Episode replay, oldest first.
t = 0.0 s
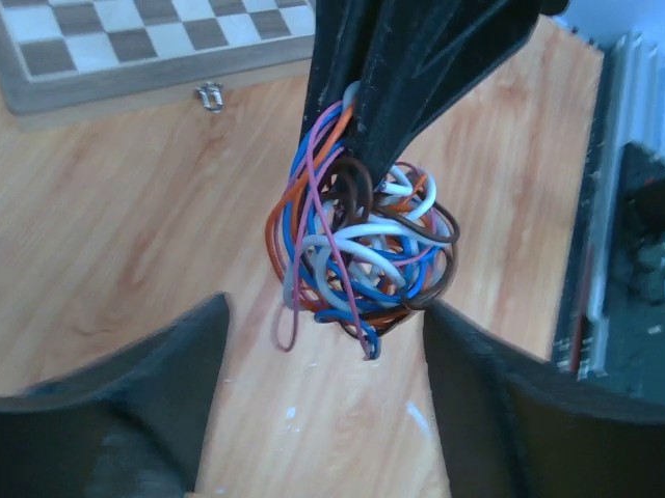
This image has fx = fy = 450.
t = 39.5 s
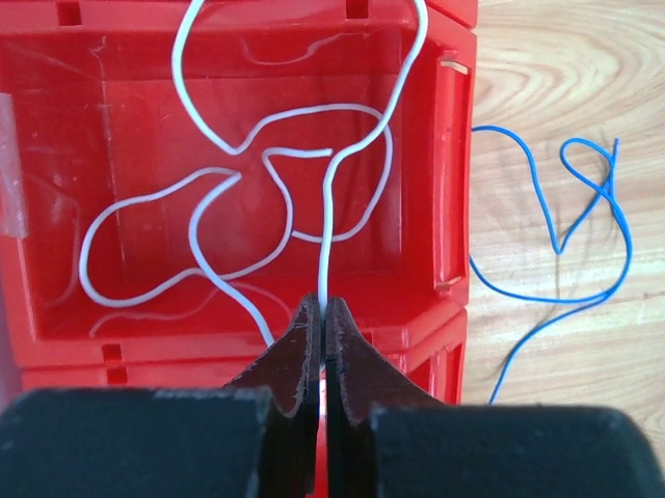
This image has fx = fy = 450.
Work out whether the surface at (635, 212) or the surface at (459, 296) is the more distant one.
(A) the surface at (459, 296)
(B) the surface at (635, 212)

(B) the surface at (635, 212)

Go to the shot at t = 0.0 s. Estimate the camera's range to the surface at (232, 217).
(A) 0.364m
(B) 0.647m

(A) 0.364m

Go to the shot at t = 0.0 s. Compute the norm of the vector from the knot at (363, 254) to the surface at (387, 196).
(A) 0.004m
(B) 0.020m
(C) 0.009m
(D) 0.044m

(B) 0.020m

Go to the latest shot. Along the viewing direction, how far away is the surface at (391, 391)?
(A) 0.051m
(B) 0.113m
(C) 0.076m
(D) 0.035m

(C) 0.076m

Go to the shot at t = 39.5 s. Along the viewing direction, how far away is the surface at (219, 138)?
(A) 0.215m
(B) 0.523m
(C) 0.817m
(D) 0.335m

(A) 0.215m

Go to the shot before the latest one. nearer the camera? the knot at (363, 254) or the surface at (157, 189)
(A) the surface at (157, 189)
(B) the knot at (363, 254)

(B) the knot at (363, 254)

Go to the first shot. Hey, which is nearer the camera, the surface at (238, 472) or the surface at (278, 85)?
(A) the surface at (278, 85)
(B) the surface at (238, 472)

(B) the surface at (238, 472)

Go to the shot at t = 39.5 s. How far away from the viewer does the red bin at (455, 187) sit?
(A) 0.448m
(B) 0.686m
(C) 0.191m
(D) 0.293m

(C) 0.191m

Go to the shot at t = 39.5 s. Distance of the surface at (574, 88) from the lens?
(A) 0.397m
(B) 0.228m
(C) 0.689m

(B) 0.228m

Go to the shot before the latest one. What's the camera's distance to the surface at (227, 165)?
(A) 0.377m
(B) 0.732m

(A) 0.377m

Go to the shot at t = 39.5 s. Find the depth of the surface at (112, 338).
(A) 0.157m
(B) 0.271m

(A) 0.157m

